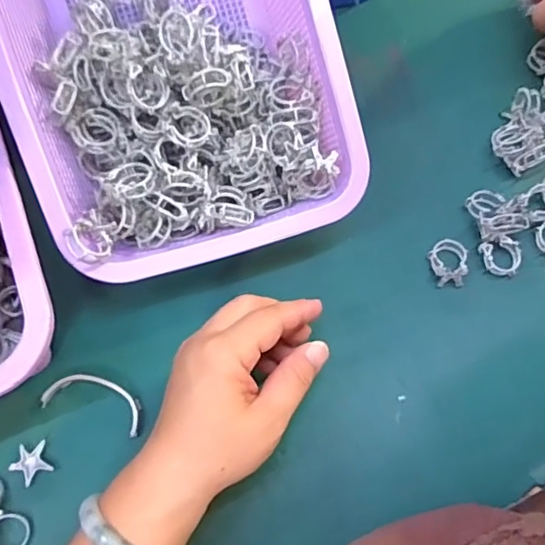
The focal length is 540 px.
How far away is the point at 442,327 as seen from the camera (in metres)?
0.357

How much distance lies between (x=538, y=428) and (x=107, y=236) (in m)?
0.294

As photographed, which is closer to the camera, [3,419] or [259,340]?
[259,340]

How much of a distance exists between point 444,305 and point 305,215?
0.114m

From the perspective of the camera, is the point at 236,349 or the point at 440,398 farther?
the point at 440,398

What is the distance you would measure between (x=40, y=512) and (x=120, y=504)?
9.5 cm

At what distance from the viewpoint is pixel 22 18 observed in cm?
36.3

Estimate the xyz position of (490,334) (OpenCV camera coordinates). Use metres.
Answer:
(0.149, 0.043, 0.355)

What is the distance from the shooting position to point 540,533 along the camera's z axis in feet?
0.747

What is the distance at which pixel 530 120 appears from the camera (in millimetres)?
389

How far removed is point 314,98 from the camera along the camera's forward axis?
354mm

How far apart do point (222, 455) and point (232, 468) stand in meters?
0.010

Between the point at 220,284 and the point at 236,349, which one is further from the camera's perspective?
the point at 220,284

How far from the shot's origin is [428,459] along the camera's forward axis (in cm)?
32.5

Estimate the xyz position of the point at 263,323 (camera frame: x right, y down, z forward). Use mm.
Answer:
(-3, 28, 290)

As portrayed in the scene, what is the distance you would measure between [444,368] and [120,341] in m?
0.214

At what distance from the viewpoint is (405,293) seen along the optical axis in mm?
370

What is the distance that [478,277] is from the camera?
37.1 cm

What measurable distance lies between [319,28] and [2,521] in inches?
13.71

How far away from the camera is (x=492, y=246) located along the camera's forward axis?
36.9cm

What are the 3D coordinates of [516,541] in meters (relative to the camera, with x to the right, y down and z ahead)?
(0.111, 0.122, 0.229)
